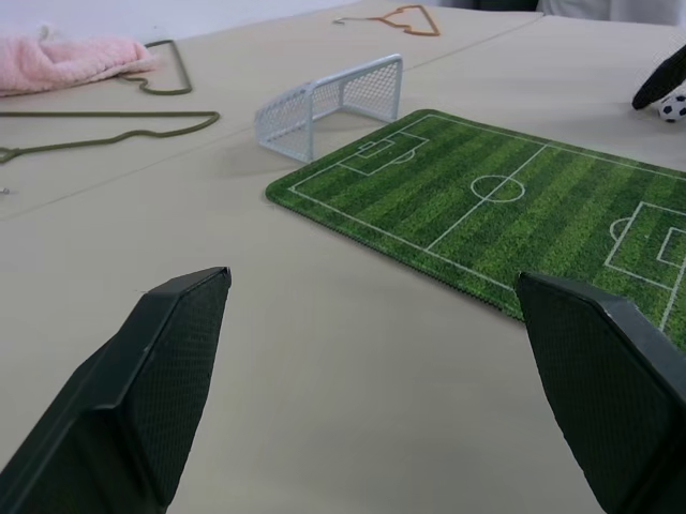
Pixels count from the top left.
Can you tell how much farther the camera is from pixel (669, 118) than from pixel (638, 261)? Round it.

In this image, pixel (669, 118) is behind pixel (638, 261) by roughly 14 cm.

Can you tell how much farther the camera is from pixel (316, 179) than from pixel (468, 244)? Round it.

In this image, pixel (316, 179) is behind pixel (468, 244) by roughly 6 cm.

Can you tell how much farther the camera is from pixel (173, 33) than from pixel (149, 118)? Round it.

In this image, pixel (173, 33) is behind pixel (149, 118) by roughly 24 cm.

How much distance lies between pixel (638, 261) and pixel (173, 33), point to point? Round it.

Between pixel (638, 261) and pixel (173, 33), the distance is 69 cm.

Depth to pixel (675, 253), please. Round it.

Relative to the camera, pixel (675, 253) sits at a depth of 21 cm.

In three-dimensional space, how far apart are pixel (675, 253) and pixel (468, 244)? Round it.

The segment joining pixel (675, 253) and pixel (468, 244) has a length of 10 cm.

